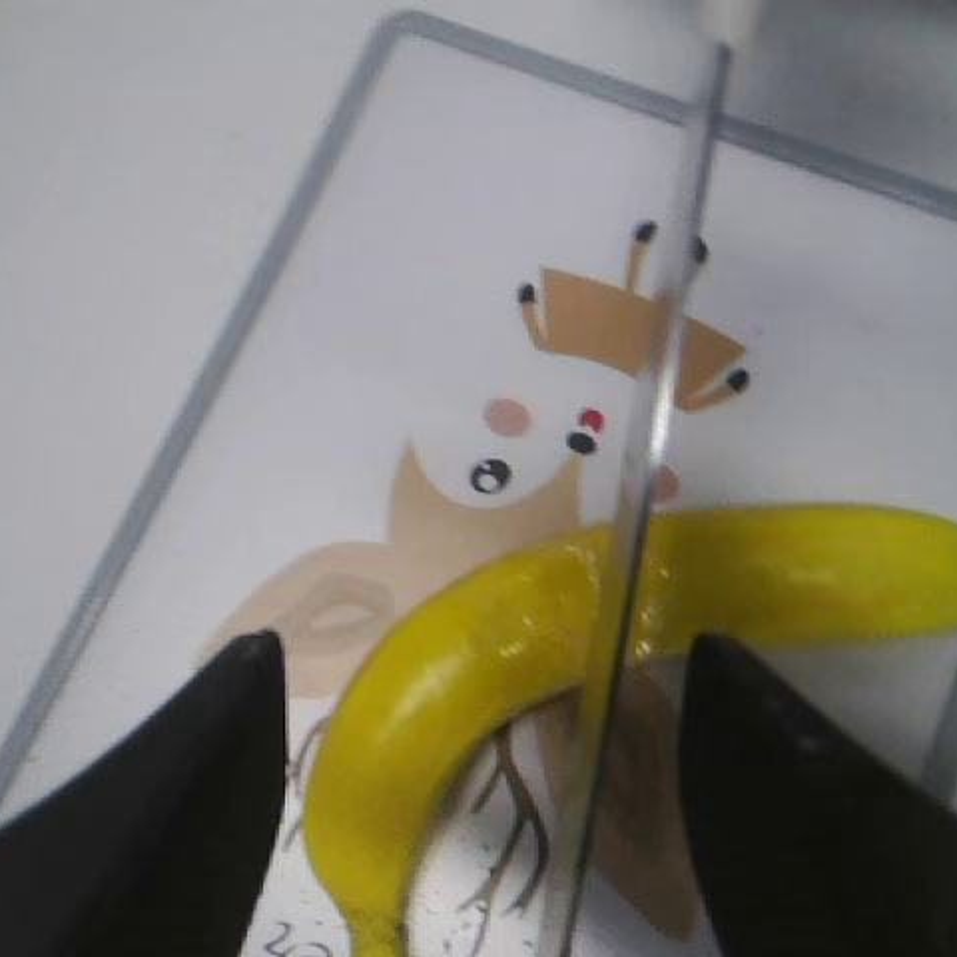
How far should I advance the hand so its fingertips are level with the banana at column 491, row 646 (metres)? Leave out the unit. 0.098
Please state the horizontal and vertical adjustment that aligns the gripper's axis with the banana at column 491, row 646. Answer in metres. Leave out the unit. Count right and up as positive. [0.004, -0.051]
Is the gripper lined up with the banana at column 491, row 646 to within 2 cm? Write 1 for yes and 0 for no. 0
